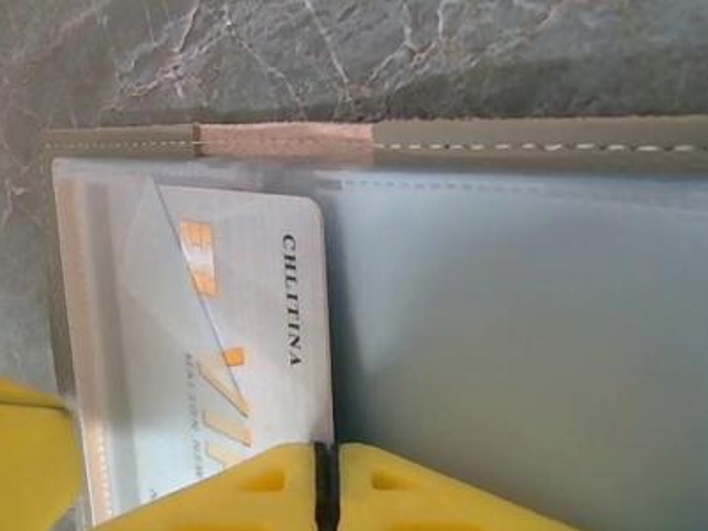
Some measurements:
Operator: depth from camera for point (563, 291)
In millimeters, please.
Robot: Estimated at 72 millimeters.
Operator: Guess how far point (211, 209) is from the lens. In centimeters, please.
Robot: Maybe 10.5 centimeters.
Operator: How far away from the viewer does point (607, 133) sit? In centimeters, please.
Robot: Looks like 7.4 centimeters.
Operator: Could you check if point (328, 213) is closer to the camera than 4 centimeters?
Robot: no
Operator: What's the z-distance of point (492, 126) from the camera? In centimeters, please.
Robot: Roughly 8.3 centimeters from the viewpoint.
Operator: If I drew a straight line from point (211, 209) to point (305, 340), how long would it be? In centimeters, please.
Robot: The distance is about 2.6 centimeters.
